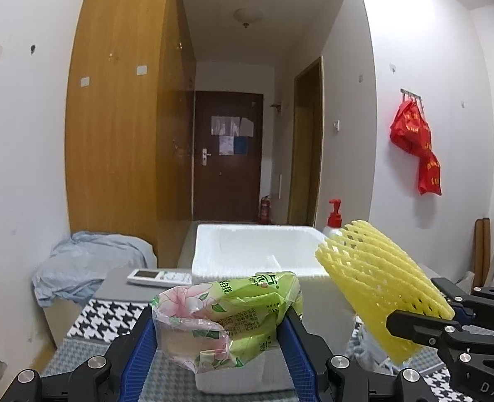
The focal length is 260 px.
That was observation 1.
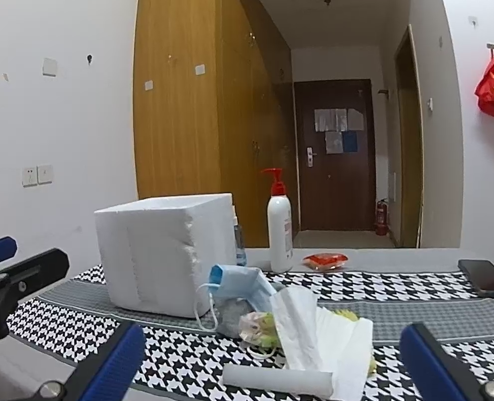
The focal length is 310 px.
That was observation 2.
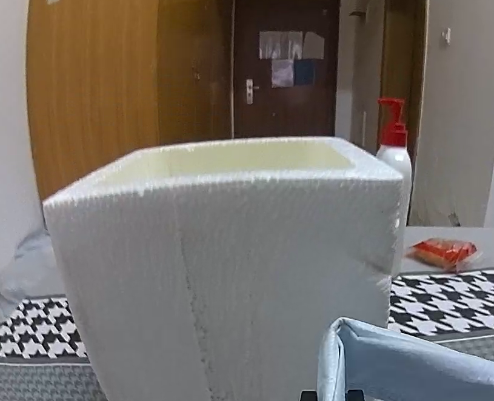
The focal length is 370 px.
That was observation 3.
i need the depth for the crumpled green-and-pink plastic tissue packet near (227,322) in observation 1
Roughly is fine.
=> Maybe 102mm.
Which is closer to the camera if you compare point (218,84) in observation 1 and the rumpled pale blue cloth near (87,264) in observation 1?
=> Closer: the rumpled pale blue cloth near (87,264) in observation 1
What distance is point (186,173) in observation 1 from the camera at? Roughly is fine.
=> It's 3135mm away.
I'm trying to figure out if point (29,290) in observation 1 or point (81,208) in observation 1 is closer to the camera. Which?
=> Point (29,290) in observation 1 is the nearer one.
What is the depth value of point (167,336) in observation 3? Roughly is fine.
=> Approximately 186mm.
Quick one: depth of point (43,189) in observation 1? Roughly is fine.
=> Point (43,189) in observation 1 sits about 1042mm away.
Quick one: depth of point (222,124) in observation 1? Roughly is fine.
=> Looks like 3813mm.
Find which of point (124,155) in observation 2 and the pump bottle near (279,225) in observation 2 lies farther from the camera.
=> Point (124,155) in observation 2 is the more distant one.
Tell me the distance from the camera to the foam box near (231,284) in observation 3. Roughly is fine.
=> It's 177mm away.
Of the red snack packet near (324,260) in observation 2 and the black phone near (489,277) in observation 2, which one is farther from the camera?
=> The red snack packet is farther.
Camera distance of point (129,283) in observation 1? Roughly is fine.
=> Around 483mm.
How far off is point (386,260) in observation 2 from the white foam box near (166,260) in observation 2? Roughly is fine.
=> It's about 441mm.
